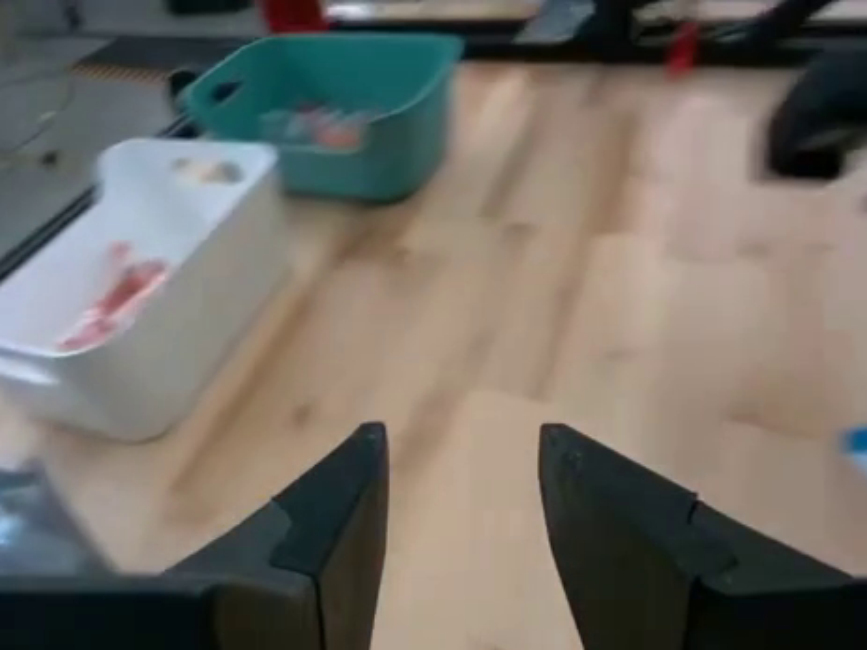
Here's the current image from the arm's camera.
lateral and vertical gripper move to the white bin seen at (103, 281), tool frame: 227 mm to the left and 49 mm down.
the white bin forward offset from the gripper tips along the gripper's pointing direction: 317 mm.
